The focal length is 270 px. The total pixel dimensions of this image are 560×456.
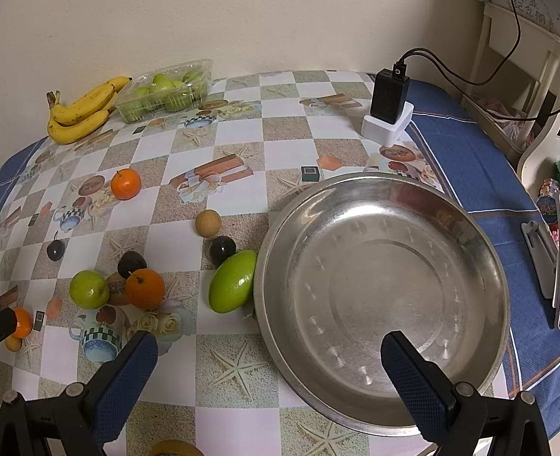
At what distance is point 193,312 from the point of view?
8.40 inches

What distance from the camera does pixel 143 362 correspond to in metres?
0.083

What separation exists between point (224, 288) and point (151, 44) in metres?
0.530

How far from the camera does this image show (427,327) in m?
0.195

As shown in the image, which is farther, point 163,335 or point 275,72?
point 275,72

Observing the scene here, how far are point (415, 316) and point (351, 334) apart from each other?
6.3 centimetres

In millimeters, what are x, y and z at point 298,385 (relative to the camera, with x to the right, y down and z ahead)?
(13, 100, 148)

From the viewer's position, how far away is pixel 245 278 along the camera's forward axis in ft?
0.645

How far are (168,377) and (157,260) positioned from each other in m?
0.117

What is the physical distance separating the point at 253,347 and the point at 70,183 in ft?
1.314

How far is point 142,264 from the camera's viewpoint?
0.229 meters

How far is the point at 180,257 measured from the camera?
24.7 cm

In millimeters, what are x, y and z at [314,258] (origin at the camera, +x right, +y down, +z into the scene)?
(31, 28, 237)

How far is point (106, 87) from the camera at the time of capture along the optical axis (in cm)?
40.9

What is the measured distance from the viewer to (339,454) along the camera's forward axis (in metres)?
0.138

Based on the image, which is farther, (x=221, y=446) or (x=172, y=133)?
(x=172, y=133)

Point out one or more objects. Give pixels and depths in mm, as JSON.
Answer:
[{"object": "steel pan", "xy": [381, 297], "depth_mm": 215}]

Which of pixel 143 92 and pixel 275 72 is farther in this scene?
pixel 275 72
